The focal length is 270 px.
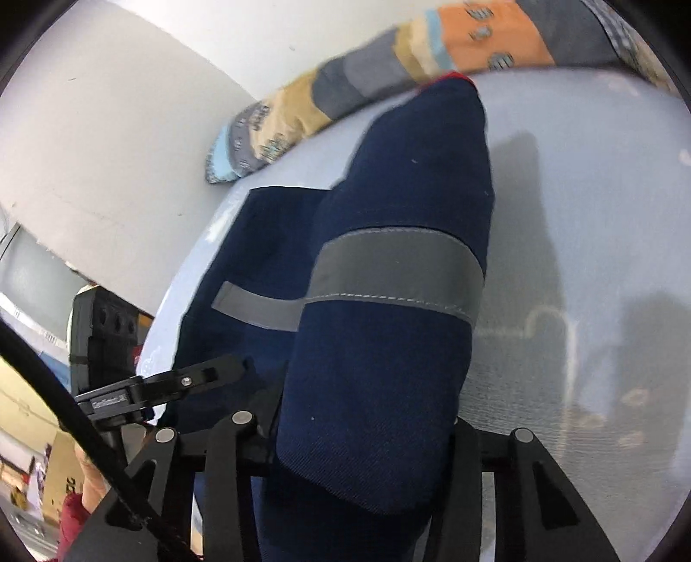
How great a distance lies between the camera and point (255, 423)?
0.242 feet

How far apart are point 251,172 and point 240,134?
0.143 meters

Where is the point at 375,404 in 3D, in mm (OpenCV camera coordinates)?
(9, 30, 69)

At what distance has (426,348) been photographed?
7.6 cm

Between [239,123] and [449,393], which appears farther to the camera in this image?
[239,123]

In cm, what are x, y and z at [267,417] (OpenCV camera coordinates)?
(-2.4, 3.9, 7.7)

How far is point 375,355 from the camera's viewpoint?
77mm

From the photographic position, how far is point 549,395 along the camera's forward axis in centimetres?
10.5

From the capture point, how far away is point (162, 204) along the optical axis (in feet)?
2.490

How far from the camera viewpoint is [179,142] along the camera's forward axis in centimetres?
76.4

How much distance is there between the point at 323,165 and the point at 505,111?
321 millimetres

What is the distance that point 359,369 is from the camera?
0.076 m

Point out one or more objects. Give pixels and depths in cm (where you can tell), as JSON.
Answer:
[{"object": "garment", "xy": [380, 368], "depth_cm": 7.5}, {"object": "grey band", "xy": [397, 268]}]

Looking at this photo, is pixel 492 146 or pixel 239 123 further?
pixel 239 123

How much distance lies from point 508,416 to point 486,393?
0.066 ft

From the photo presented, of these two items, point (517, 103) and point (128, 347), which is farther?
point (517, 103)

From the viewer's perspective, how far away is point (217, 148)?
759 millimetres

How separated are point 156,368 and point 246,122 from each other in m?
0.744
